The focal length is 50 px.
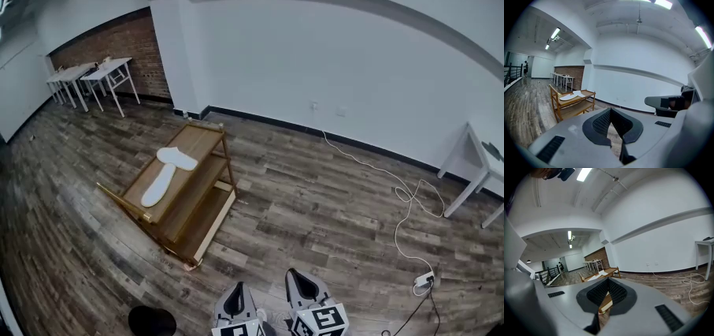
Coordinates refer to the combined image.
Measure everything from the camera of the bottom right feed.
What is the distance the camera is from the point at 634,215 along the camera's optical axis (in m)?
1.157

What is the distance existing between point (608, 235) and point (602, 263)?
187.7 cm

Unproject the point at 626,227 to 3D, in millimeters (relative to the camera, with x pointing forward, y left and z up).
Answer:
(1443, -585, 853)

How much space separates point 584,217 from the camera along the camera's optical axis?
5.347 ft

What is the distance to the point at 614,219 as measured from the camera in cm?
171.8

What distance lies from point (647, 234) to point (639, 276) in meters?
1.350

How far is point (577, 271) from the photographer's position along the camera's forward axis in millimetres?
4399

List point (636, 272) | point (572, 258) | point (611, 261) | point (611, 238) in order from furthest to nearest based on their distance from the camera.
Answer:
point (572, 258) → point (611, 261) → point (611, 238) → point (636, 272)

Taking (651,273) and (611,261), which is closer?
(651,273)

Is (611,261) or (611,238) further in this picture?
(611,261)

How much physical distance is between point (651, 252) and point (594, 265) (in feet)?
14.028

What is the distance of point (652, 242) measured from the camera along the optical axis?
110.7cm

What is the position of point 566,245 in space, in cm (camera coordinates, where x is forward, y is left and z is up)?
(513.4, 519.4, 97.1)

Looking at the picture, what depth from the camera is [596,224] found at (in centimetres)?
195.1

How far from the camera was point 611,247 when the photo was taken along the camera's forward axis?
213.9cm

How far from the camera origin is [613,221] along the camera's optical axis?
1758 millimetres

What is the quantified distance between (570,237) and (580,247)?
330.4cm
